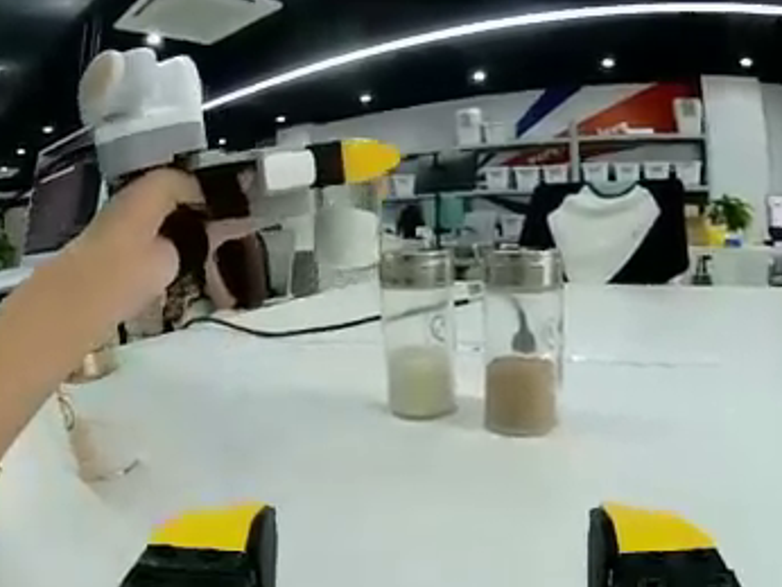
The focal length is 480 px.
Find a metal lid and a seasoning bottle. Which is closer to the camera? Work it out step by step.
Metal lid: at (509, 269), depth ≈ 29.7 cm
Seasoning bottle: at (419, 326), depth ≈ 33.6 cm
Compare the depths: 29.7 < 33.6
Closer to the camera: metal lid
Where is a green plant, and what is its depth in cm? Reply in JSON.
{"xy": [731, 213], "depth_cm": 263.4}
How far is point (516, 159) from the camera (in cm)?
527.3
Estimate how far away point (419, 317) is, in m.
0.335
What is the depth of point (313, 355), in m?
0.538
